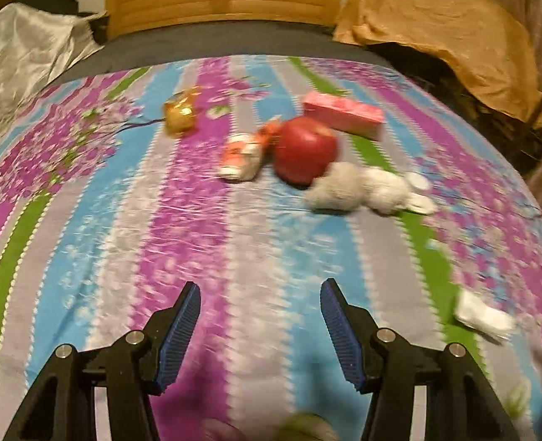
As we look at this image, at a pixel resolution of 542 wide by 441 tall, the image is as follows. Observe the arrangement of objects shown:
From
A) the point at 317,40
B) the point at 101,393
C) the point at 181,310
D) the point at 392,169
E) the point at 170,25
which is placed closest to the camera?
the point at 181,310

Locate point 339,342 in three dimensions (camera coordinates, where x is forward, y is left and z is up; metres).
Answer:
(0.087, -0.027, -0.046)

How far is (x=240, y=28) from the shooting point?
3.346 feet

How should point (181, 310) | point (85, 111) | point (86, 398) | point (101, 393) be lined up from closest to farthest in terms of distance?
point (86, 398), point (181, 310), point (101, 393), point (85, 111)

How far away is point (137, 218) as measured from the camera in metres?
0.229

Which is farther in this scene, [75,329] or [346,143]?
[346,143]

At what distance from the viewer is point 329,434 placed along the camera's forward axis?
0.122 meters

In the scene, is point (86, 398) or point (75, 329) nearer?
point (86, 398)

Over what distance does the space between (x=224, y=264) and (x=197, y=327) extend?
5.7 cm

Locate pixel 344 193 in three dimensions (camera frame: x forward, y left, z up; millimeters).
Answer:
(238, -70, 25)

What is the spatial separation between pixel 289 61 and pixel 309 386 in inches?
30.44

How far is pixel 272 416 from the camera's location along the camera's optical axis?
5.12 inches

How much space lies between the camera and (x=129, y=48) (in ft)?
2.756

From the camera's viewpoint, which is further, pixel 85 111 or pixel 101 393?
pixel 85 111

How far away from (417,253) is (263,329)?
6.51 inches

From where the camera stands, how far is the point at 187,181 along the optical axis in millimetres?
272

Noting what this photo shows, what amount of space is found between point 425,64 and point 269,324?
1.518 metres

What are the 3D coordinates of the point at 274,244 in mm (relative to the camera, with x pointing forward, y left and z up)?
(221, -3, -21)

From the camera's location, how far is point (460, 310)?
0.172m

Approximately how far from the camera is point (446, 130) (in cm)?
43.4

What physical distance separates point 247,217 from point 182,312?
0.512 ft

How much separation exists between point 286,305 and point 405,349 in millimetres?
125

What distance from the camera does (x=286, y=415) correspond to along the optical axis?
131 millimetres
